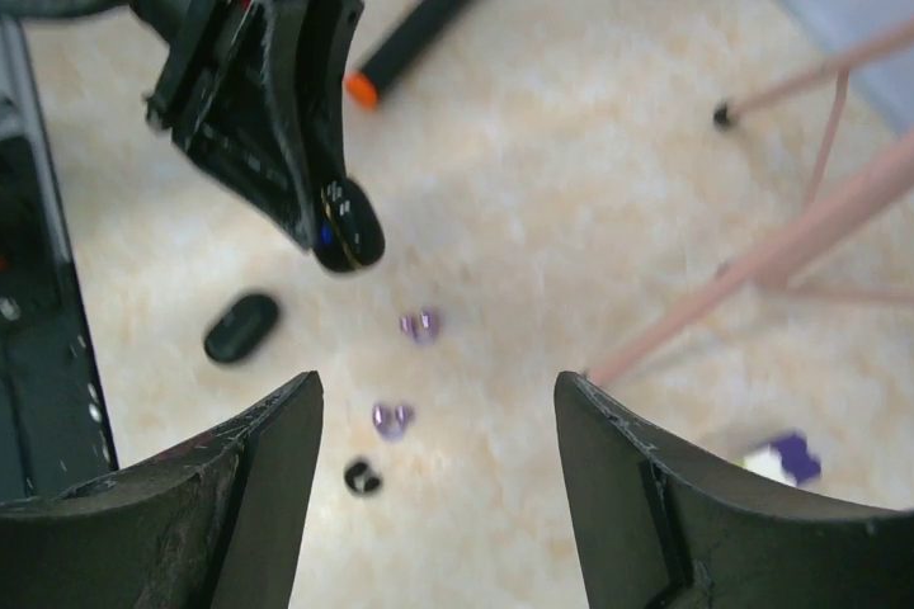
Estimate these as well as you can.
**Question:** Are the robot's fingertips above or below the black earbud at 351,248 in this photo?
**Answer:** below

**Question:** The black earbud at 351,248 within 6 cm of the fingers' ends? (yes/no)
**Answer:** no

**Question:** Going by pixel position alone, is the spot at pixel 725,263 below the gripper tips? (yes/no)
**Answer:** no

